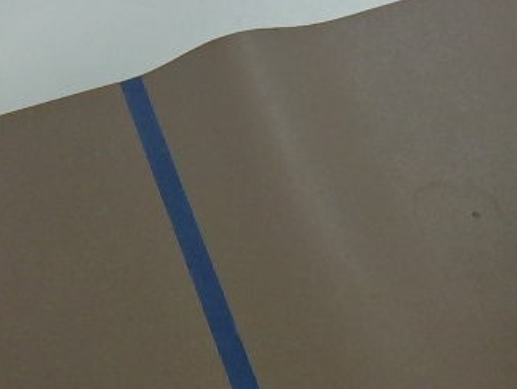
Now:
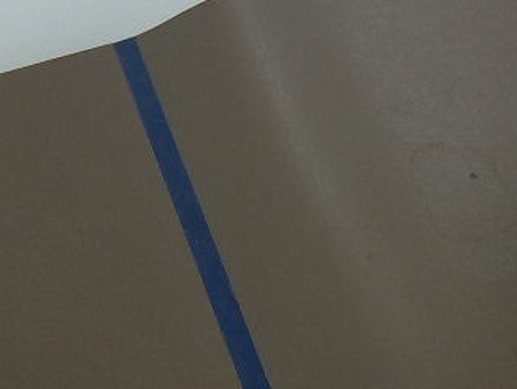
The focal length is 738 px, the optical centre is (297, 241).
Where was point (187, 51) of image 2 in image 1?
[193, 90]
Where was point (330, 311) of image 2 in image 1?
[333, 351]
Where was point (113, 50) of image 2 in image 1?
[119, 89]
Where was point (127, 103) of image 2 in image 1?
[134, 142]
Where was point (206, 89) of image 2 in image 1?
[212, 128]
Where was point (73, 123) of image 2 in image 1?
[80, 162]
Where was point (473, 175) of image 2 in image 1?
[475, 214]
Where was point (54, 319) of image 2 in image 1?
[61, 359]
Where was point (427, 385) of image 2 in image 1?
out of view
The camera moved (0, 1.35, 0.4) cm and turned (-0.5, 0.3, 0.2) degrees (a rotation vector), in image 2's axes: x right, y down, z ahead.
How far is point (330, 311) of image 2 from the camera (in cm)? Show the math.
Match in image 1: (333, 351)
Lens distortion: small
With the camera's turn undone = (333, 351) rotated by (0.5, -0.3, -0.2) degrees = (329, 344)
Disparity in y = 344 - 311 = 33 px
Pixels from centre = 344 - 241 = 103 px
Depth = (focal length * move down - pixels from centre * move ahead) / disparity = (738 * 1.35 - 103 * 0.4) / 33 = (996.3 - 41.2) / 33 = 955.1 / 33 = 28.9 cm
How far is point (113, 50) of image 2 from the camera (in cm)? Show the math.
Match in image 1: (119, 89)
Lens distortion: small
With the camera's turn undone = (119, 89) rotated by (0.5, -0.3, -0.2) degrees = (114, 83)
Disparity in y = 83 - 50 = 33 px
Pixels from centre = 83 - 241 = -158 px
Depth = (focal length * move down - pixels from centre * move ahead) / disparity = (738 * 1.35 - (-158) * 0.4) / 33 = (996.3 - (-63.2)) / 33 = 1059.5 / 33 = 32.1 cm
